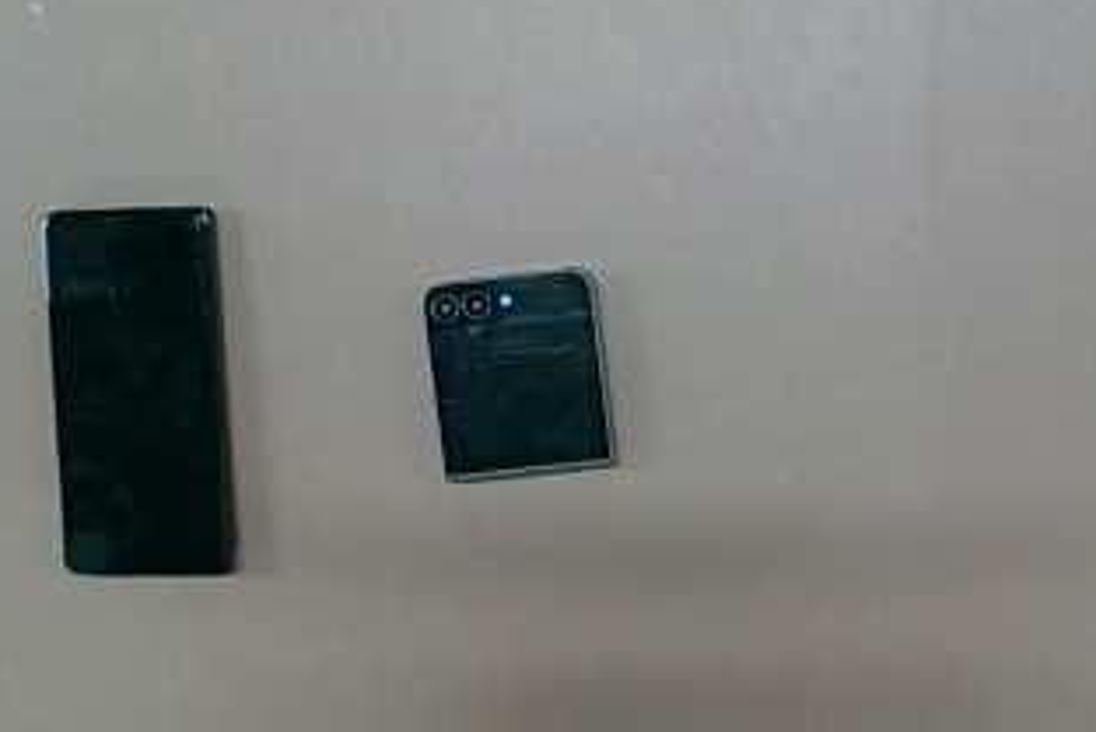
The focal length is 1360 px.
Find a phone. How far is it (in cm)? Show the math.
Pixel: (138, 344)
Edges: (127, 207), (151, 574)
Apparent size = √((151 − 127)² + (574 − 207)²) = 368 px
Physical size ≈ 15.7 cm
Depth = focal length × physical size ÷ apparent size = 1360 × 15.7 ÷ 368 = 58.0 cm
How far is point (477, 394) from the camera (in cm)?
57.4
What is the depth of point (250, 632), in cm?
59.4
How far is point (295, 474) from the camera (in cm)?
58.5
